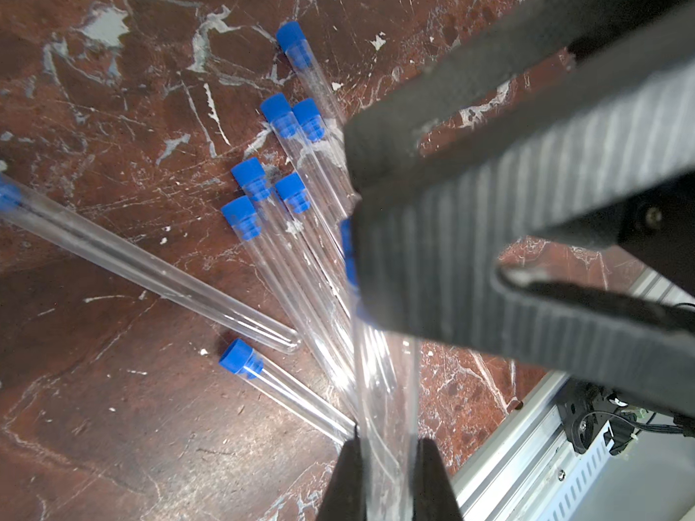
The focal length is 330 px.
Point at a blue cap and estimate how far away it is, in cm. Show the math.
Position in the image: (240, 360)
Endpoints: (226, 349), (260, 373)
Span in the image = √((260 - 226)² + (373 - 349)²) = 42 px
Actual span ≈ 2.2 cm
Distance from the camera = focal length · actual span / span in the image = 330 · 2.2 / 42 = 17.3 cm
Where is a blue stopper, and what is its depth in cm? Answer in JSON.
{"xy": [292, 191], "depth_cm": 19.4}
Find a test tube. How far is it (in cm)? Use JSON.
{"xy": [30, 212], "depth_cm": 14.3}
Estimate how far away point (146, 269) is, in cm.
16.6
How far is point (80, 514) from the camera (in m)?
0.154
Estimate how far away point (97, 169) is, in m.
0.158
